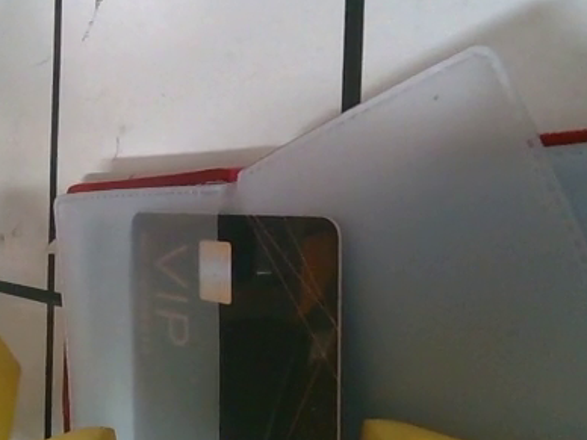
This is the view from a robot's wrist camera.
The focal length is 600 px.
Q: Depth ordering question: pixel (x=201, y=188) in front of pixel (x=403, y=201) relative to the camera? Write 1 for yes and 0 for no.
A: 0
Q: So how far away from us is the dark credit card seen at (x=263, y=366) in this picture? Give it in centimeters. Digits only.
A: 10.2
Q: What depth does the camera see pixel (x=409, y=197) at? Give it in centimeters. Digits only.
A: 9.6
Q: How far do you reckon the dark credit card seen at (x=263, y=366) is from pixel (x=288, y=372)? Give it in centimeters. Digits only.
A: 0.5
